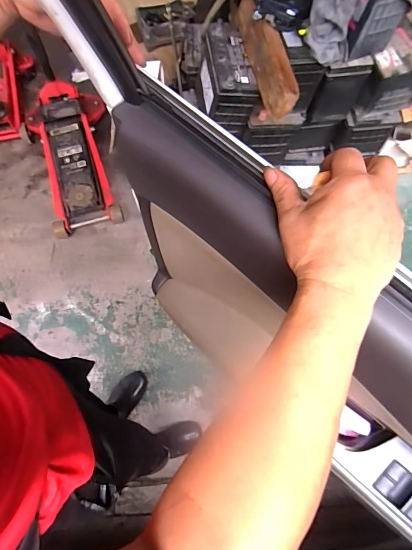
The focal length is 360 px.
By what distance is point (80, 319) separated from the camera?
4.506 feet

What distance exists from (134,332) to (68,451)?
0.891 m

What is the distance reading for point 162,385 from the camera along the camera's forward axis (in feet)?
4.488

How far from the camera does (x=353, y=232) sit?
26.6cm

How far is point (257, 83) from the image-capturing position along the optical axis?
100.1cm

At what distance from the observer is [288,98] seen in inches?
36.51

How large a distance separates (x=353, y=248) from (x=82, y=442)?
0.456m

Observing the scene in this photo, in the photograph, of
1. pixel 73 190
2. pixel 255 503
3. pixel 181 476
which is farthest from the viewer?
pixel 73 190

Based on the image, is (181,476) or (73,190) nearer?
(181,476)

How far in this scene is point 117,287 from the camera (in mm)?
1389

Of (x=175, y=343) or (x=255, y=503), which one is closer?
(x=255, y=503)

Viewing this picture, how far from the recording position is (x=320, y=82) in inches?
41.94

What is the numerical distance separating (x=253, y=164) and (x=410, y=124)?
4.461 feet

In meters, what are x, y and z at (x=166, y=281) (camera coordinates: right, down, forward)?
(-0.064, 0.010, 0.569)

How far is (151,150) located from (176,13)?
184.0cm

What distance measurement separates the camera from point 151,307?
1.385 m

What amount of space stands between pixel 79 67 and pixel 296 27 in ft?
3.208

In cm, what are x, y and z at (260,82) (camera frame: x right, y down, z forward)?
(15.0, -52.9, 99.2)

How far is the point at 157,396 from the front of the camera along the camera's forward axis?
136.1 cm

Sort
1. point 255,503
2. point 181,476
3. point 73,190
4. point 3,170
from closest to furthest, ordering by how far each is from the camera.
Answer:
point 255,503 → point 181,476 → point 73,190 → point 3,170

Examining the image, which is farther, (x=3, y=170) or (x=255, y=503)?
(x=3, y=170)

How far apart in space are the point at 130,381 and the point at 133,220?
616mm

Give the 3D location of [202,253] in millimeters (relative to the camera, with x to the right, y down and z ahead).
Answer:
(-5, -26, 440)
